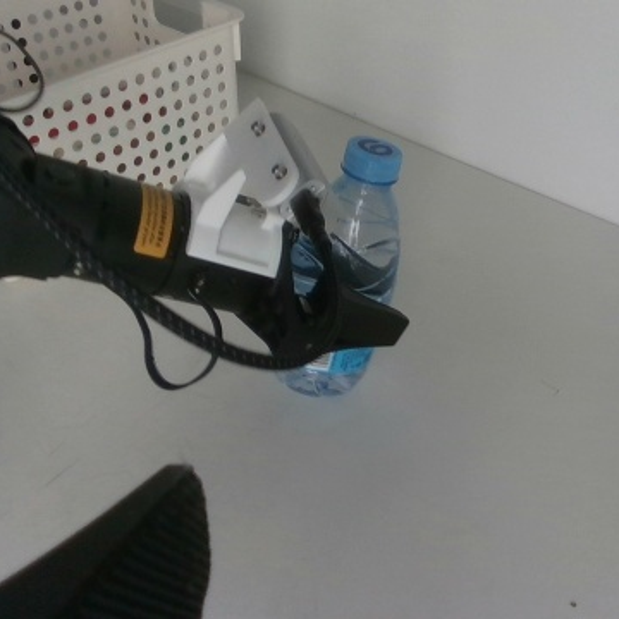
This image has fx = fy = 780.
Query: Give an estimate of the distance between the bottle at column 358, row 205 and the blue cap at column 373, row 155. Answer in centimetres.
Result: Straight line: 2.9cm.
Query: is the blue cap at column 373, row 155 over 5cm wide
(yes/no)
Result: no
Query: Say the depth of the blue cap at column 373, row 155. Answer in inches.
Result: Maybe 16.7in.
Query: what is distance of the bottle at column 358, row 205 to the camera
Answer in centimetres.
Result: Roughly 43.4cm.
